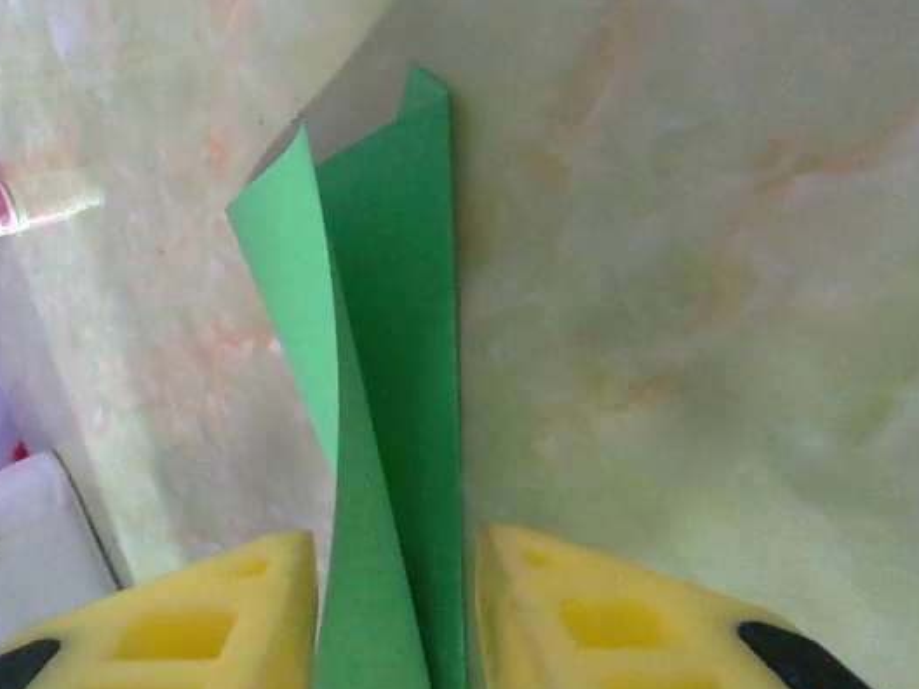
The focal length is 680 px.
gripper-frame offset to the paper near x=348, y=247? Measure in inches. 0.4 inches to the left, 0.7 inches up, 2.9 inches forward
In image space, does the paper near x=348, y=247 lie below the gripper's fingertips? no
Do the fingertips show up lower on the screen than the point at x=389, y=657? no
